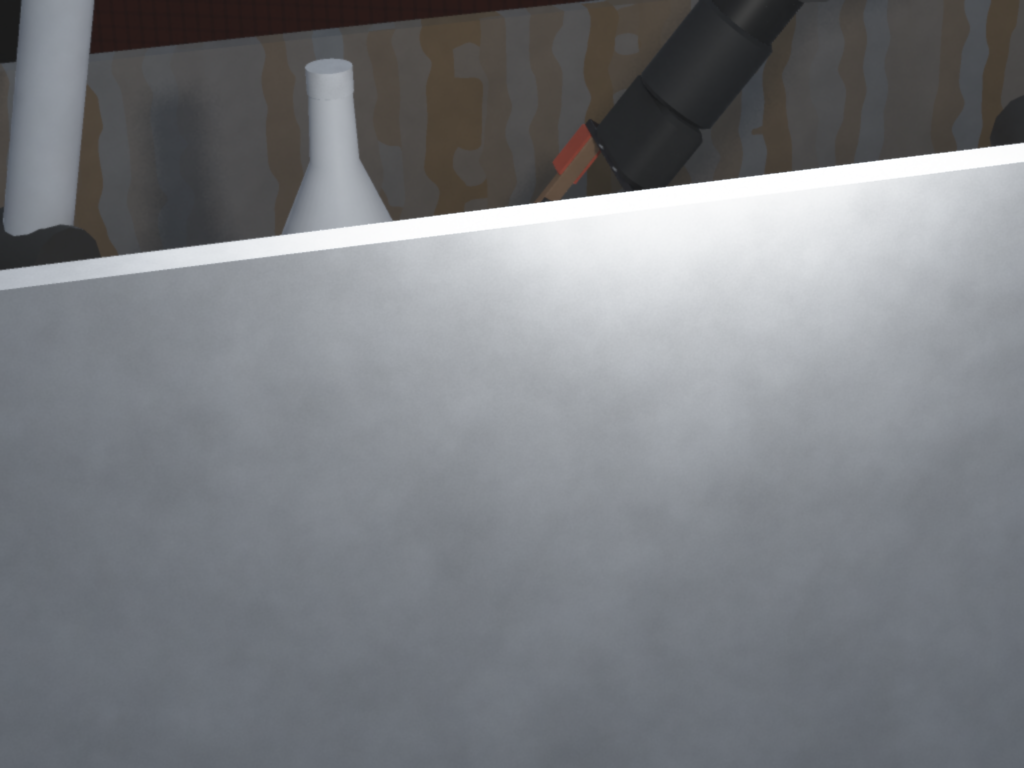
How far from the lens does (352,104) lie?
1.572m

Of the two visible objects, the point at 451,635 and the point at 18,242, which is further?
the point at 18,242

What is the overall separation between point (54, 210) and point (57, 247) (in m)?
0.027

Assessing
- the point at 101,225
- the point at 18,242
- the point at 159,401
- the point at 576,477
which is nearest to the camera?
the point at 159,401

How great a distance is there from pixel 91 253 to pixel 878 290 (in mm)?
865

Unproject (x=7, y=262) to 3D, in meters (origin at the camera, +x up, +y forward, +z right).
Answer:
(0.088, 1.776, -0.364)

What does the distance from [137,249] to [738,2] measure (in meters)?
0.691

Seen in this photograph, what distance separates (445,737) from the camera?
1115 mm

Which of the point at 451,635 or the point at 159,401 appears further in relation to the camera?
the point at 451,635

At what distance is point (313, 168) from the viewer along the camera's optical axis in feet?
5.197

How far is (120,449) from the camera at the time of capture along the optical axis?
3.320 ft

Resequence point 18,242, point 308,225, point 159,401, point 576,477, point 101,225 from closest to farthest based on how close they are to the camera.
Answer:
point 159,401 < point 576,477 < point 308,225 < point 18,242 < point 101,225

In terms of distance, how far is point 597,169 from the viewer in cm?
217.2

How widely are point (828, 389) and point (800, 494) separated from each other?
0.052m

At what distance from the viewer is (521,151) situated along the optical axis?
2146 mm

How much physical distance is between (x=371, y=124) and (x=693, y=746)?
104.4 cm

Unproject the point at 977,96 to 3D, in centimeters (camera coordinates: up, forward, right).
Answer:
(26.2, 224.0, 42.4)

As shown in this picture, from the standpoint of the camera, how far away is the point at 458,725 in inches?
43.86

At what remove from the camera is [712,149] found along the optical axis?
7.195 ft

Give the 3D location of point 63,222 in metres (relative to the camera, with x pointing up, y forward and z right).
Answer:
(0.117, 1.785, -0.325)

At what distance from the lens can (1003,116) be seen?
1.689 m

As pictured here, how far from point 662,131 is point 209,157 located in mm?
581

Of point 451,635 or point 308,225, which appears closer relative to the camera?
point 451,635
